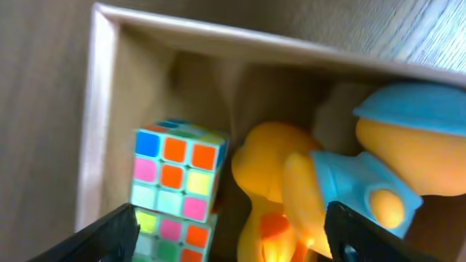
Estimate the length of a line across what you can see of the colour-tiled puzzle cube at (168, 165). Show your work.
Real size ≈ 5.9 cm
Edge pixels: (134, 157), (218, 178)
Size in pixels = sqrt((218 - 134)^2 + (178 - 157)^2) = 87 px
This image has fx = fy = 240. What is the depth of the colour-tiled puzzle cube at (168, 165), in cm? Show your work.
Distance = focal length * real size / size in pixels = 240 * 5.9 / 87 = 16.3 cm
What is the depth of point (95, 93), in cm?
11.3
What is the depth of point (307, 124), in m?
0.198
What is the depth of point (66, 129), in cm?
23.1
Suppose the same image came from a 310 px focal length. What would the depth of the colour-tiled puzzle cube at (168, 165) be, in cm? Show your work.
Distance = focal length * real size / size in pixels = 310 * 5.9 / 87 = 21.0 cm
